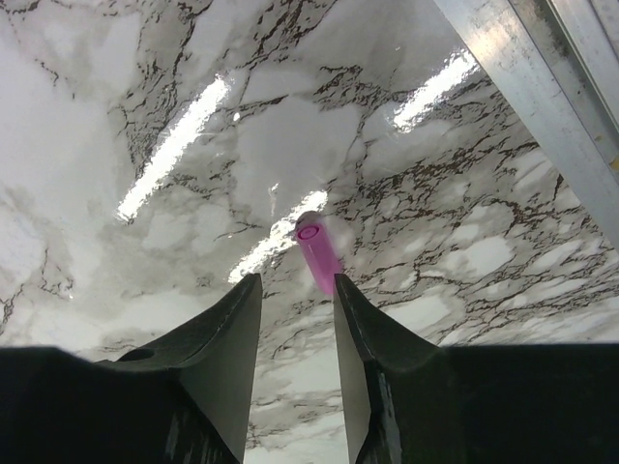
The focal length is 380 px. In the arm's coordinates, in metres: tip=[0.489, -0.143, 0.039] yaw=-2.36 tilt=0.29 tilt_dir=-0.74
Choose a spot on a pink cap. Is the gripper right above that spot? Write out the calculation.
Pink cap: pixel (312, 237)
Where the gripper would land: (298, 252)
Offset right in the image ≈ 0.006 m
Offset up in the image ≈ 0.011 m
Image right, in the arm's axes = (cos(yaw), sin(yaw)) = (cos(-2.36), sin(-2.36)) = (-0.710, -0.704)
Image up, in the arm's axes = (-sin(yaw), cos(yaw)) = (0.704, -0.710)
Move = offset right · image right + offset up · image up = 0.006 · (-0.710, -0.704) + 0.011 · (0.704, -0.710) = (0.003, -0.012) m
Target = tip + move = (0.489, -0.143) + (0.003, -0.012) = (0.492, -0.155) m
Length of the move = √(0.003² + (-0.012)²) = 0.012 m
Lined up (within 0.02 m)? 0.012 < 0.02, so yes
